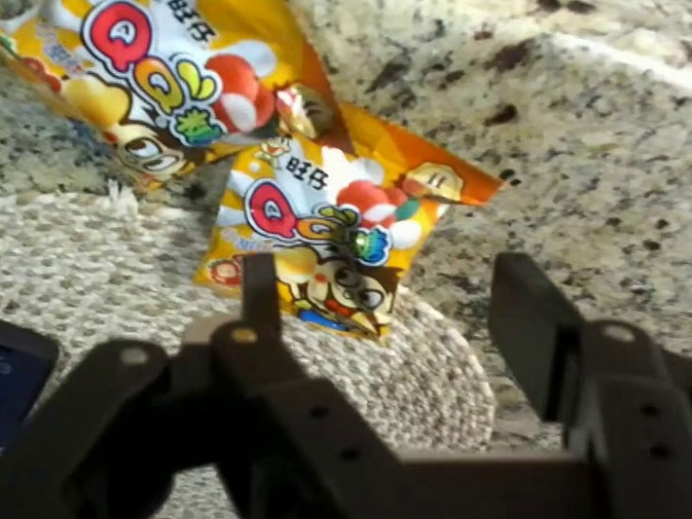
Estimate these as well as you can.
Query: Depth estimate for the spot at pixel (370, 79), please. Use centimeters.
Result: It's roughly 24.5cm from the lens.
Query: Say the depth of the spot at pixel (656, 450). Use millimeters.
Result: Looks like 96mm.
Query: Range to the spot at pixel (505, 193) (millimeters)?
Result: 287mm or so.
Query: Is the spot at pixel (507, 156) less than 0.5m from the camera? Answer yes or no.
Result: yes
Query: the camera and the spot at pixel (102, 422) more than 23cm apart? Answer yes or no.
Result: no
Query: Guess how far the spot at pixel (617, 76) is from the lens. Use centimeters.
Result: I'd say 24.4cm.
